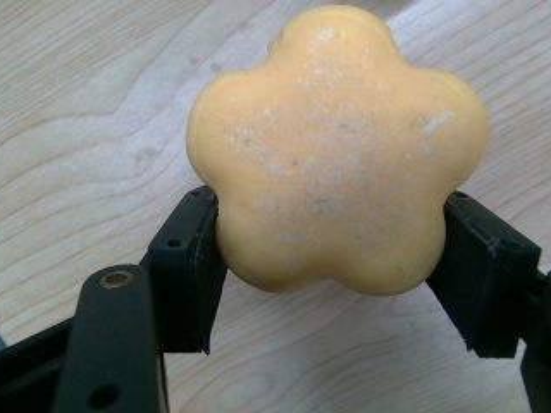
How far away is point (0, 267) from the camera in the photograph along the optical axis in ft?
0.505

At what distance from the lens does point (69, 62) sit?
13.9 cm

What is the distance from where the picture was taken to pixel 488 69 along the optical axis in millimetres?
124

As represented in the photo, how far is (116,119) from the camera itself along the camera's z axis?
5.52 inches

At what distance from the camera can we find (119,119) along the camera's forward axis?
0.140m

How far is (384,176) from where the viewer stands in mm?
72

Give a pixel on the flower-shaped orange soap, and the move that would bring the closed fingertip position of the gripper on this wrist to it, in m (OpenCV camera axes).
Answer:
[334,145], offset (-0.002, -0.014, -0.040)

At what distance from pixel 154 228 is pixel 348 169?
0.096 m

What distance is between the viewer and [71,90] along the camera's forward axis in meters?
0.141

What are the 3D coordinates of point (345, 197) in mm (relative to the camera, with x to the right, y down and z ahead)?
(14, -2, 72)

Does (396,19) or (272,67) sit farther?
(396,19)

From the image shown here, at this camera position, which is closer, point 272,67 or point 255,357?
point 272,67

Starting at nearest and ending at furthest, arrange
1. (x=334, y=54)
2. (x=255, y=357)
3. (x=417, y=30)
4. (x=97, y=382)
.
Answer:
(x=97, y=382)
(x=334, y=54)
(x=417, y=30)
(x=255, y=357)

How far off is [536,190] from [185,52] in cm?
13.3

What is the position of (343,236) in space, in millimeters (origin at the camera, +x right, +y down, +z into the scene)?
(14, 6, 74)

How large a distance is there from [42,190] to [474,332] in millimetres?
153

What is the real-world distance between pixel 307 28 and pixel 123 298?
6.0cm

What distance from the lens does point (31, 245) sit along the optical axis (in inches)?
5.95
